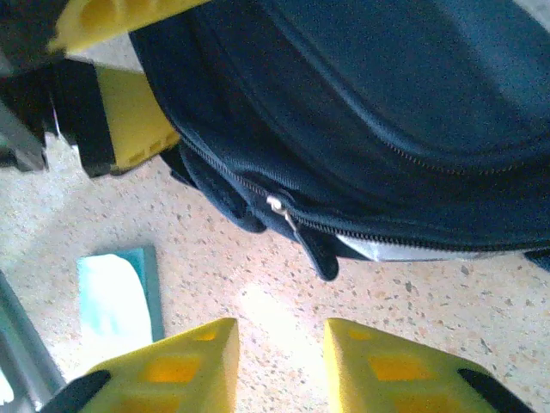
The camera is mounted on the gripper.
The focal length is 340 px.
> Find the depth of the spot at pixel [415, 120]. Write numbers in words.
One hundred twenty-four millimetres
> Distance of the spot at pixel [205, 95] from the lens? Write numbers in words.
One hundred fifty-four millimetres
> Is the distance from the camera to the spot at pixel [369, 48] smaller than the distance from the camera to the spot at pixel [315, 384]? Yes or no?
Yes
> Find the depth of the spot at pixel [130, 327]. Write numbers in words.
Two hundred forty-one millimetres
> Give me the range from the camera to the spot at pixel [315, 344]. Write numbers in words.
One hundred eighty-seven millimetres
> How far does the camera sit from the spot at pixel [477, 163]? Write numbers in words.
One hundred seventeen millimetres
